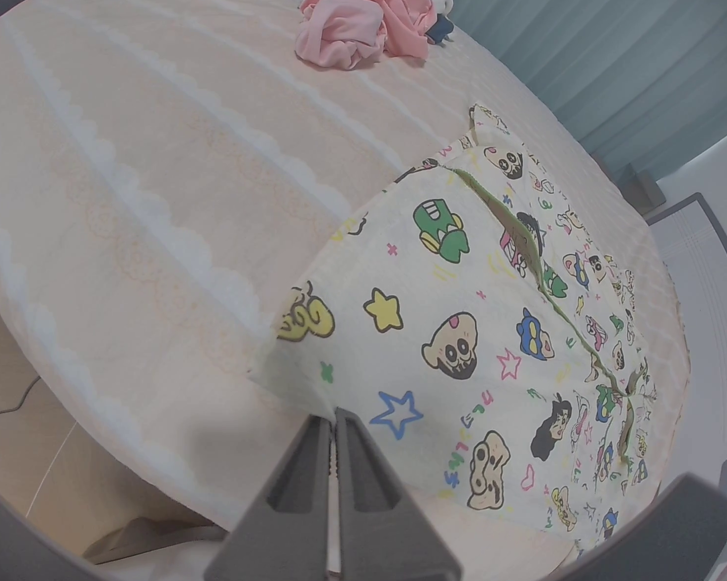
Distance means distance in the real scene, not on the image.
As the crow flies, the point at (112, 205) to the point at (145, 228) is 25 mm.
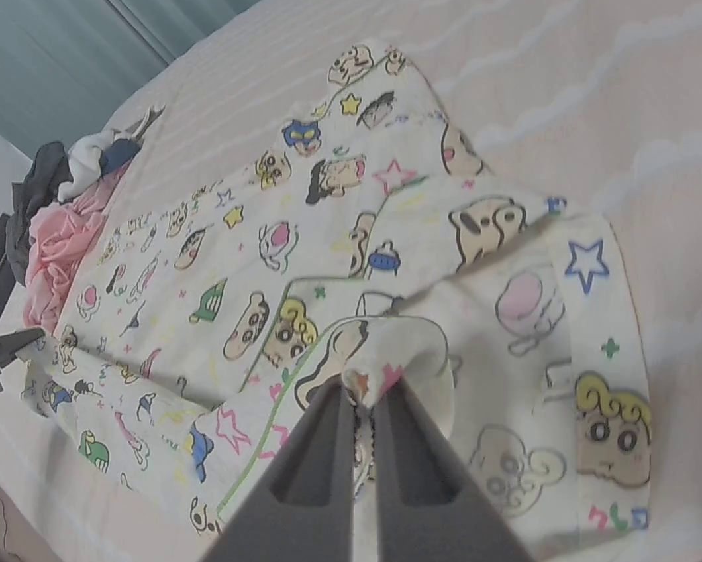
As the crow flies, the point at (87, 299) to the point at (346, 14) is 590 mm.
